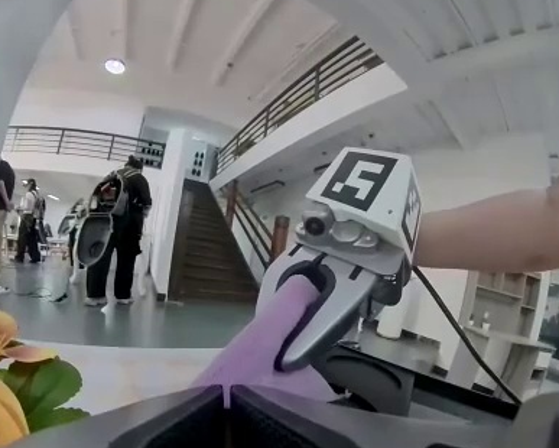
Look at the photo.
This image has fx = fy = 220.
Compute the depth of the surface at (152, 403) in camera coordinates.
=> It's 5.9 cm away.
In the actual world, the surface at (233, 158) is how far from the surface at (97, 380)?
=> approx 549.4 cm
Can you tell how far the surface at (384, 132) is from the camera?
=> 291.8 cm, roughly.
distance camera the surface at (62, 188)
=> That's 393.4 cm.
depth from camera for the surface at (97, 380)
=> Approximately 15.1 cm.
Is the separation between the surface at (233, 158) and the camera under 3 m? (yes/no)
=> no
